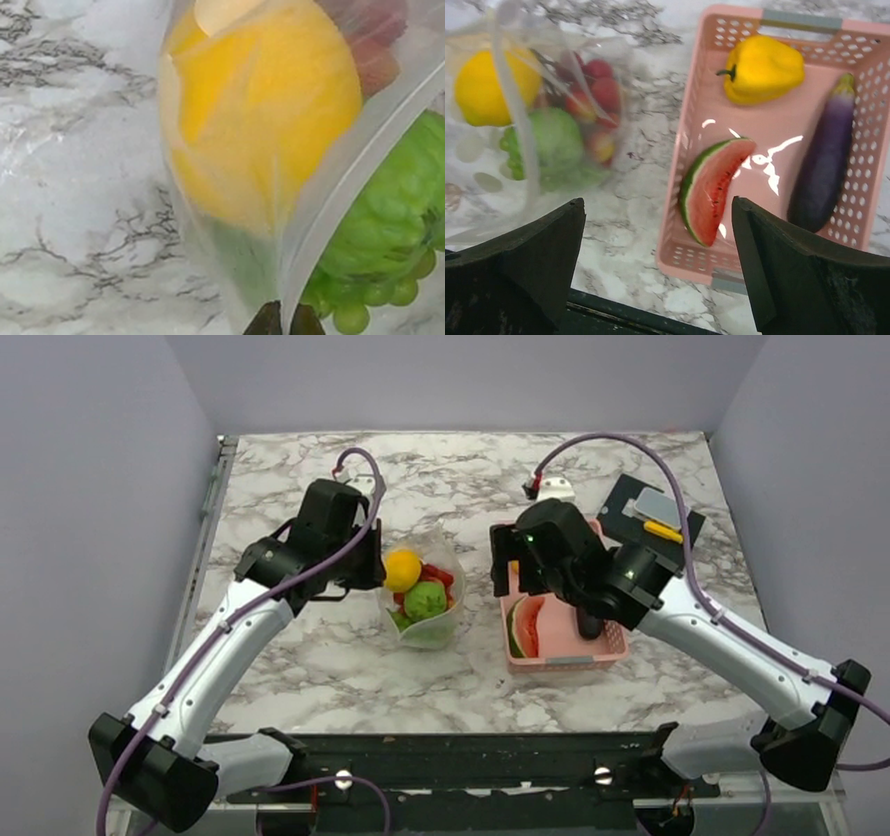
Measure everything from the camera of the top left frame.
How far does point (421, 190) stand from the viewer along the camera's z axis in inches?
8.25

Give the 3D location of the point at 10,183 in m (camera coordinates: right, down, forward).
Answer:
(-0.106, 0.009, 0.337)

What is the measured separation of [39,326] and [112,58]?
14.5cm

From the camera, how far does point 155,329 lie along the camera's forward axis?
0.346 metres

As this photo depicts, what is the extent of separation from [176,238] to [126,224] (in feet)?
0.089

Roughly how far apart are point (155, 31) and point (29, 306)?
15.9 centimetres

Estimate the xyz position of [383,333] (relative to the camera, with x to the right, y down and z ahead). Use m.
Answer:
(0.096, 0.100, 0.359)

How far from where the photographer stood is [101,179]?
1.121 ft

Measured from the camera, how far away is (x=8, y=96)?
33.6 centimetres

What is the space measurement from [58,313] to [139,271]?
0.047 meters

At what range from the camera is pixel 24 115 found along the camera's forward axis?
0.337 metres

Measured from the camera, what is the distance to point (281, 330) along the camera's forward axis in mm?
119

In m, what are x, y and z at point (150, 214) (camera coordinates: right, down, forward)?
(-0.038, 0.026, 0.344)

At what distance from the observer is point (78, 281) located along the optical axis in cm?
34.2

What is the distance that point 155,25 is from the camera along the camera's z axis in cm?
34.2

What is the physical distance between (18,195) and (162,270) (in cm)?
8.2

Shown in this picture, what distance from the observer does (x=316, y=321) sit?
0.126m

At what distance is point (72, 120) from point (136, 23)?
60mm
